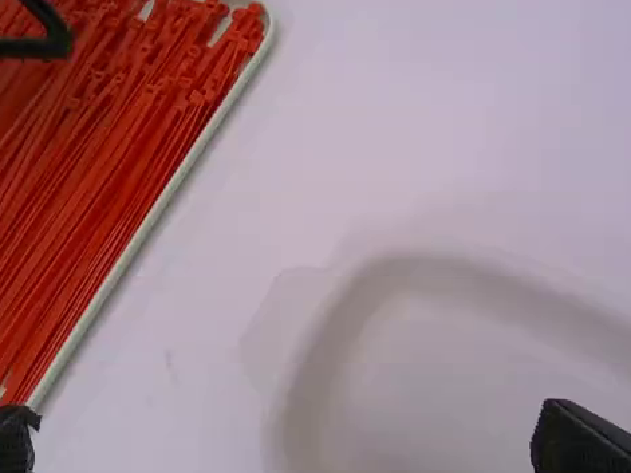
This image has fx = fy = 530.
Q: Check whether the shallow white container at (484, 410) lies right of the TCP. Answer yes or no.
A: Yes
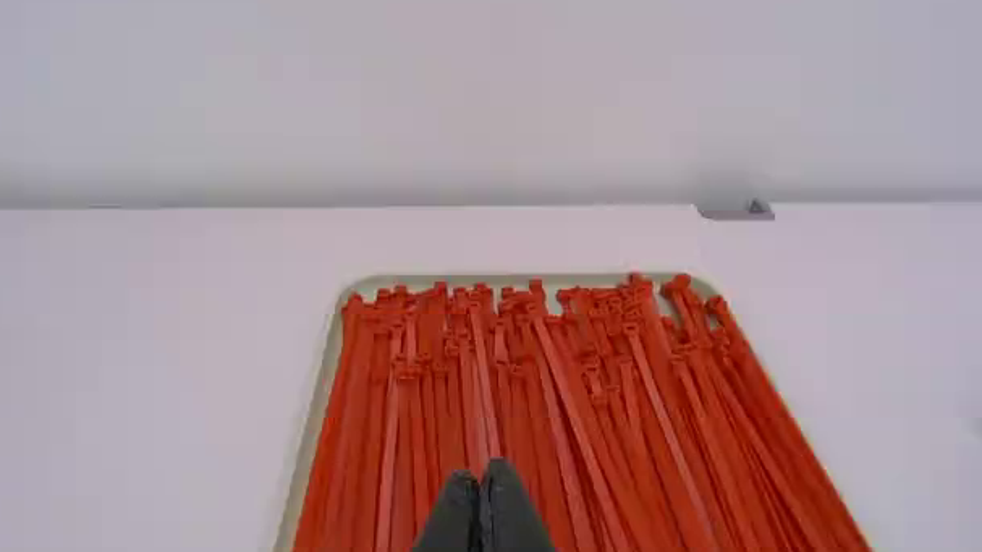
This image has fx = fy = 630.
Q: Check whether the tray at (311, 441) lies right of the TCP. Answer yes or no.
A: No
